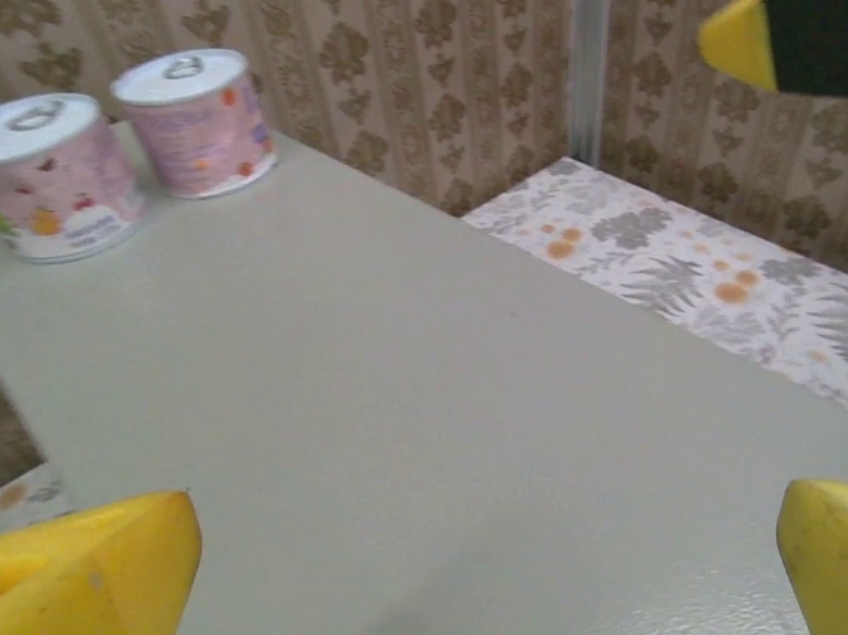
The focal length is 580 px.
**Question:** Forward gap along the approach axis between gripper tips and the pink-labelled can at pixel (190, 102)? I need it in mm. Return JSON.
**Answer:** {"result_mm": 260}

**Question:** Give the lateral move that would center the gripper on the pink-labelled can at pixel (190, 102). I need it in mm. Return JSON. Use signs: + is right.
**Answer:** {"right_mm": -158}

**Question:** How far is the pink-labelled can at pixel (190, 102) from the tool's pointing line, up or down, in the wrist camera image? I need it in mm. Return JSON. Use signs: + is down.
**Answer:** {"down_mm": -32}

